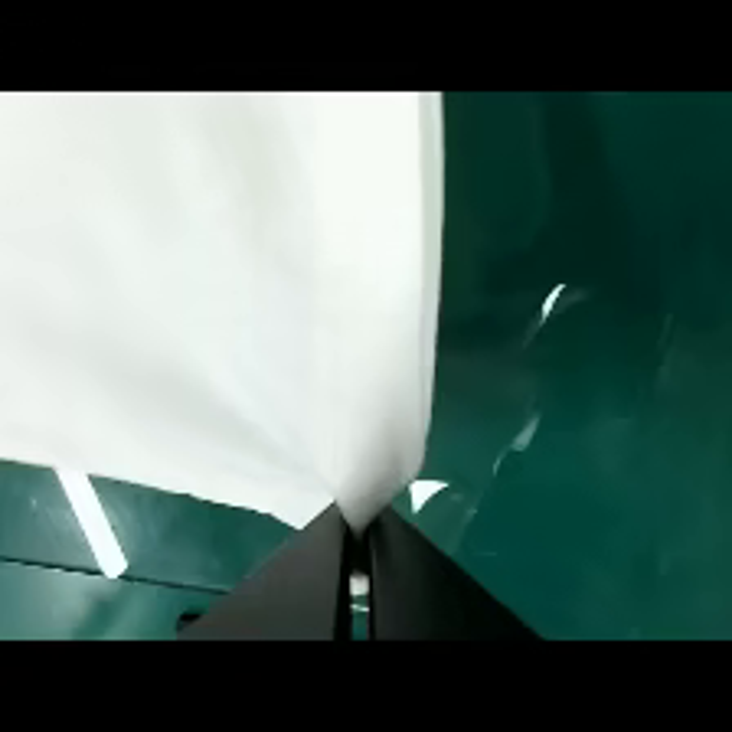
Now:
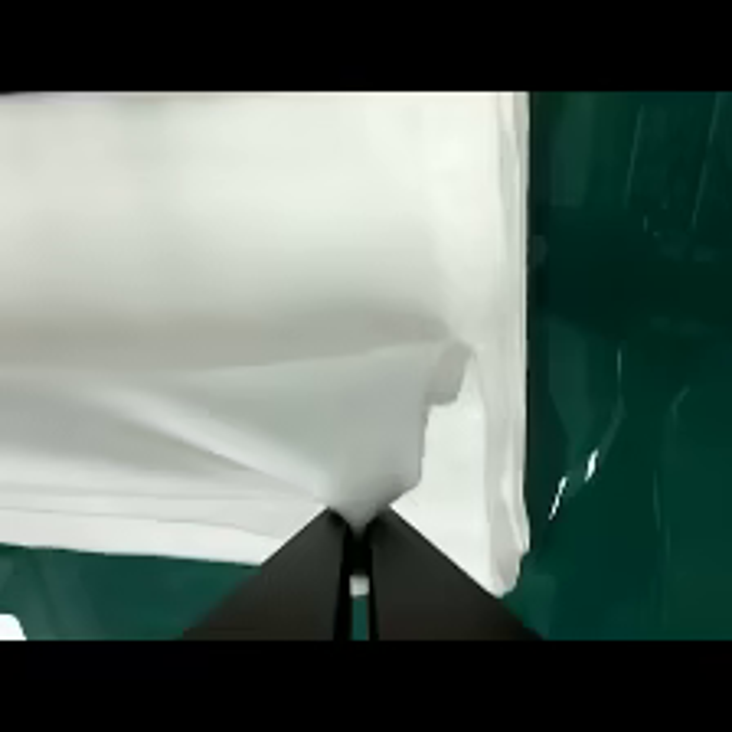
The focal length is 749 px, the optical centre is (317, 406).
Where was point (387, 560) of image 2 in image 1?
on the gripper
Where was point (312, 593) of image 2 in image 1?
on the gripper
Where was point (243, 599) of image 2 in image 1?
on the gripper
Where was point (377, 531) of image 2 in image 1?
on the gripper
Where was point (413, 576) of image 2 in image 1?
on the gripper
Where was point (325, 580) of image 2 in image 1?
on the gripper
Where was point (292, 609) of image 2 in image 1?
on the gripper
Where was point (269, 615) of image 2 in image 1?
on the gripper
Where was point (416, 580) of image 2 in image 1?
on the gripper
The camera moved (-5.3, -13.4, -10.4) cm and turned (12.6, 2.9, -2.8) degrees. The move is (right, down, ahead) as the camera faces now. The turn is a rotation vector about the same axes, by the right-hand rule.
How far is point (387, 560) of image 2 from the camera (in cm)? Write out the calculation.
Same point in image 1: it moves with the camera, so can't triangulate
Depth by eye ~ 13.7 cm
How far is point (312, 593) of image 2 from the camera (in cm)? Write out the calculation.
Same point in image 1: it moves with the camera, so can't triangulate
Depth by eye ~ 11.8 cm
